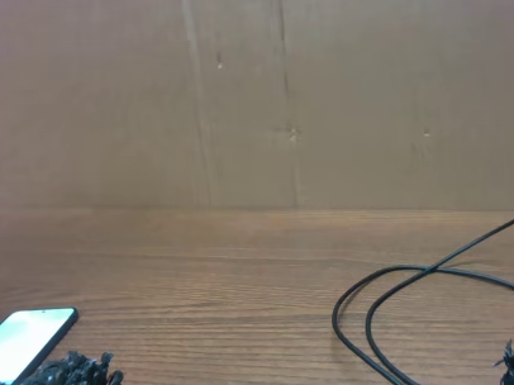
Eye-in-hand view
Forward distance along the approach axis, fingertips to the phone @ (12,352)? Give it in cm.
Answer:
22.6 centimeters.
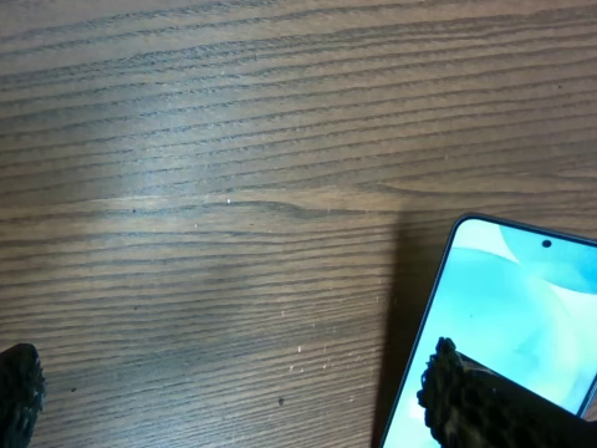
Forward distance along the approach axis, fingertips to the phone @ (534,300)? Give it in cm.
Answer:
8.4 centimeters.
